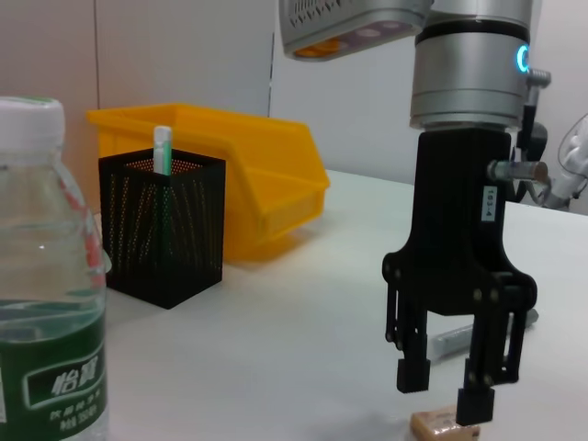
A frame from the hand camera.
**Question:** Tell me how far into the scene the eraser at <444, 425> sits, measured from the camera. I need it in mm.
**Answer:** 315 millimeters.

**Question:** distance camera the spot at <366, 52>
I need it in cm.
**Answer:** 88.8 centimeters.

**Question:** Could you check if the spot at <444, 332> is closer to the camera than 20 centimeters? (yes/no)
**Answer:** No.

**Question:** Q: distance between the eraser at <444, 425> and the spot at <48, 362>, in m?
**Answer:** 0.210 meters.

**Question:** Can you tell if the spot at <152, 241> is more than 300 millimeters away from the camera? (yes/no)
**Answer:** Yes.

